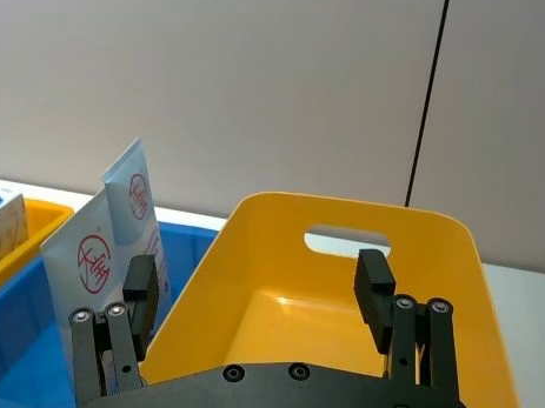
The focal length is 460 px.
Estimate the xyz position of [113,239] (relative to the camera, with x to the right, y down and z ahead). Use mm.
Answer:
(-112, 25, 317)

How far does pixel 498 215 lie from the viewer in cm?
52.5

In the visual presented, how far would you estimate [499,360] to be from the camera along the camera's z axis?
10.79 inches

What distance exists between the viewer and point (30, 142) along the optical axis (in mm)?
647

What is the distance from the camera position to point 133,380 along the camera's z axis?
13.3 cm

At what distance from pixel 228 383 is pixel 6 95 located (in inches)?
25.25

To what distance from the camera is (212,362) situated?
0.37m

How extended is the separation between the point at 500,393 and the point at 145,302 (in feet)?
0.70

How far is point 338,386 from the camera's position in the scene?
4.68 inches

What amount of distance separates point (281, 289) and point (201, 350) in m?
0.16

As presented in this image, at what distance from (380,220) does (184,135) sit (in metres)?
0.28

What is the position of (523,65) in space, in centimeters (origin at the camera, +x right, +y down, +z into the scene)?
(23.2, -12.9, 44.8)

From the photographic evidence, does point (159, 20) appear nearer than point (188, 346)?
No

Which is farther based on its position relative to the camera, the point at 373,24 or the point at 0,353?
the point at 373,24

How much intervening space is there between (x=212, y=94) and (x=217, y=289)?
26.1cm

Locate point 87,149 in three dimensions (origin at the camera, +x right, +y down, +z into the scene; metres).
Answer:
(-0.257, -0.076, 0.628)

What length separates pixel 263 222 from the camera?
1.482ft

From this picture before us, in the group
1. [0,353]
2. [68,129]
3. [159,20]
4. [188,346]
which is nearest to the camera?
[188,346]

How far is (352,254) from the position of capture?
0.57 m

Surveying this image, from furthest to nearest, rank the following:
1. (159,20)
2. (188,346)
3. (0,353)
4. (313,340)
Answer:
(159,20), (313,340), (0,353), (188,346)

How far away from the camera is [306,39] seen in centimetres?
48.5

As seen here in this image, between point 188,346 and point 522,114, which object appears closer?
point 188,346
